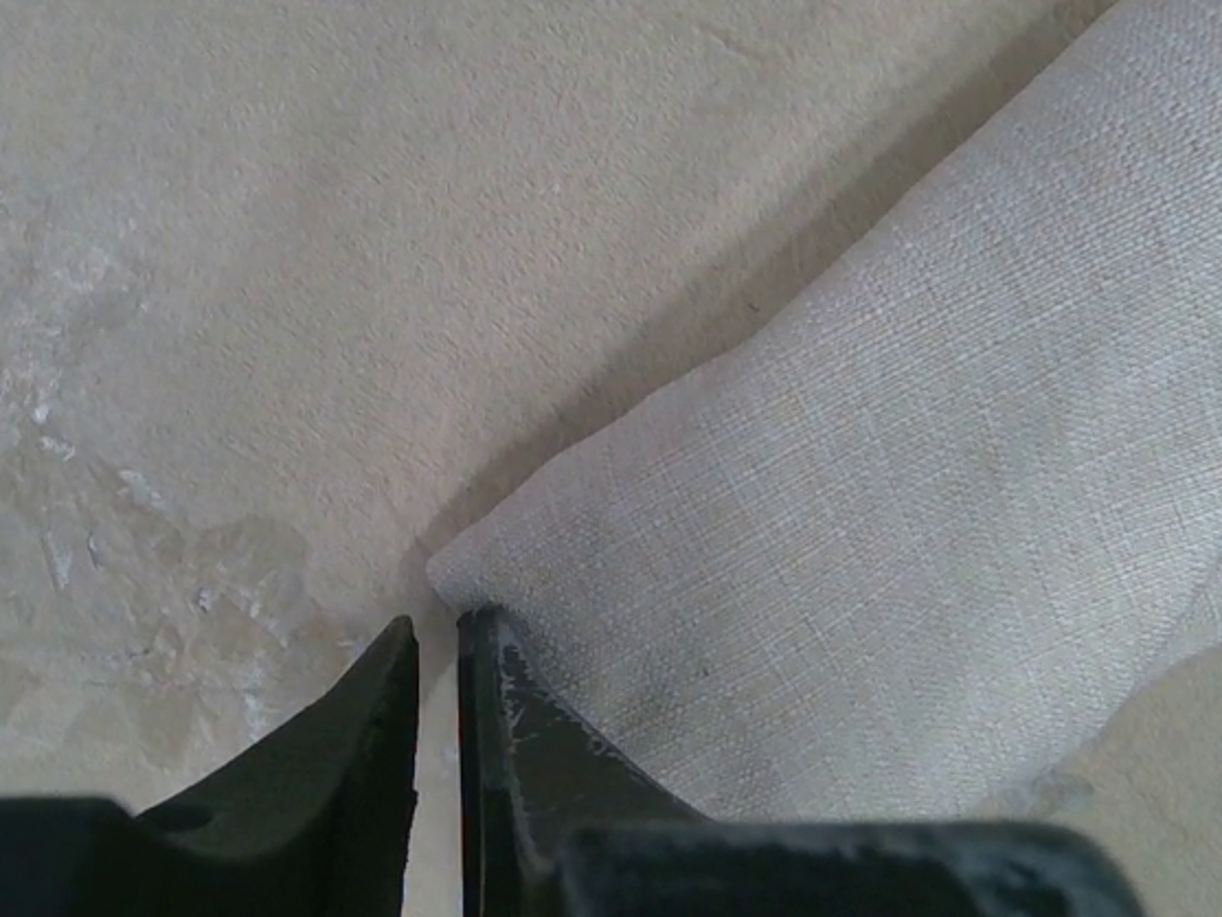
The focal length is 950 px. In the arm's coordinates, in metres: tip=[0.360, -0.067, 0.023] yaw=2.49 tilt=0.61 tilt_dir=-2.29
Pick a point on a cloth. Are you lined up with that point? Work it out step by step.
Cloth: at (1047, 450)
Where the gripper would land if lowered straight down: (453, 626)
Gap right in the image ≈ 0.082 m
Gap up in the image ≈ 0.031 m
Image right, in the arm's axes = (cos(yaw), sin(yaw)) = (cos(2.49), sin(2.49)) = (-0.795, 0.606)
Image up, in the arm's axes = (-sin(yaw), cos(yaw)) = (-0.606, -0.795)
Move = gap right × image right + gap up × image up = 0.082 × (-0.795, 0.606) + 0.031 × (-0.606, -0.795) = (-0.084, 0.025) m
New position = tip + move = (0.360, -0.067) + (-0.084, 0.025) = (0.276, -0.042) m
Distance to move = √((-0.084)² + 0.025²) = 0.088 m
Lined up (within 0.02 m)? 0.088 ≥ 0.02, so no
